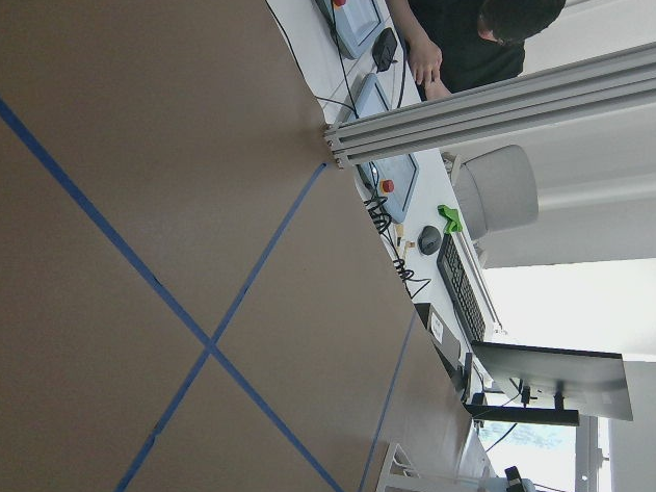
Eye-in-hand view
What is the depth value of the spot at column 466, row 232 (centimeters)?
The depth is 164.8 cm.
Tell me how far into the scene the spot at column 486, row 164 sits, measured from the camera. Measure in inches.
About 85.2 in from the camera.
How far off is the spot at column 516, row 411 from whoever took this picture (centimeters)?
127.2 cm, roughly.
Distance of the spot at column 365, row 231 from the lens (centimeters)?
83.3 cm or so.
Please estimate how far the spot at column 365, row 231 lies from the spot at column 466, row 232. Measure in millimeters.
It's about 911 mm.
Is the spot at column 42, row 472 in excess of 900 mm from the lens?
No.
